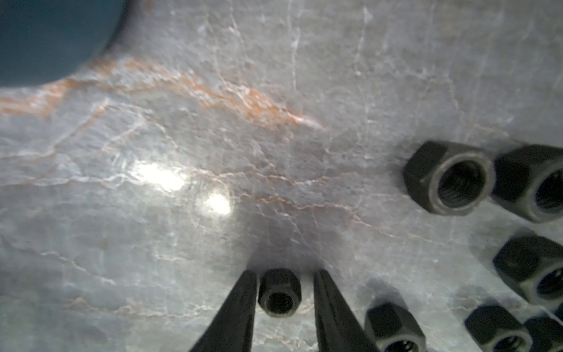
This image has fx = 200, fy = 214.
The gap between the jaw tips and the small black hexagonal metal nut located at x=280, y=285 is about 0.01 m.
